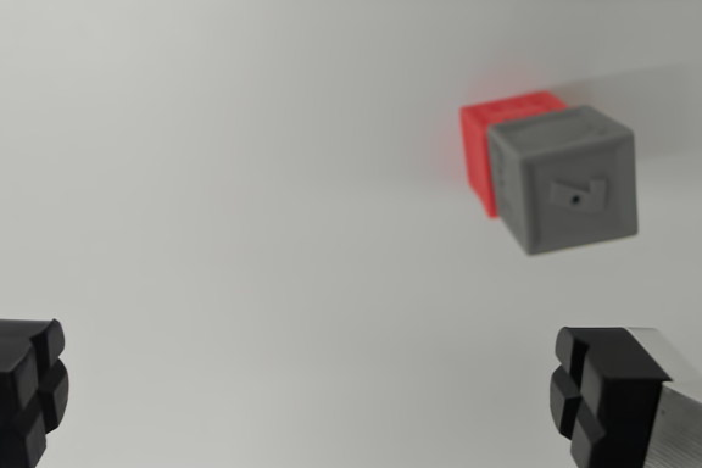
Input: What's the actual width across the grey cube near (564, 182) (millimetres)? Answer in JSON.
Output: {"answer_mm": 72}
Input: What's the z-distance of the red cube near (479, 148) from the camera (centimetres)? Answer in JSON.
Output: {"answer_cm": 36.0}
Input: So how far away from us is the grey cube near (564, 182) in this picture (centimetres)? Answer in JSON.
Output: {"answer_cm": 30.0}
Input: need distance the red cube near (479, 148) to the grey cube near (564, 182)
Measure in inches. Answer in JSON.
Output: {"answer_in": 2.7}
